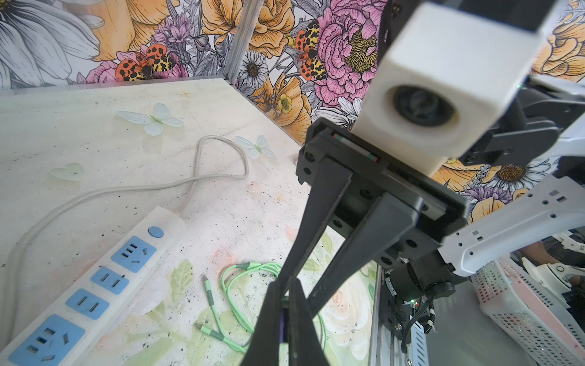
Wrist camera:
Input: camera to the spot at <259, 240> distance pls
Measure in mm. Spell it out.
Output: three hundred eighty-seven millimetres
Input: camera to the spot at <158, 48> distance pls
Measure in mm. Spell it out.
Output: five hundred twenty-five millimetres
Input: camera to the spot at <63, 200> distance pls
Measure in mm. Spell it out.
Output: two hundred seventy-four millimetres
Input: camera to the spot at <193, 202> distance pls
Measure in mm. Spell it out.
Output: three hundred sixty-nine millimetres
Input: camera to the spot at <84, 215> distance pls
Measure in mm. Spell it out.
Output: two hundred seventy-six millimetres
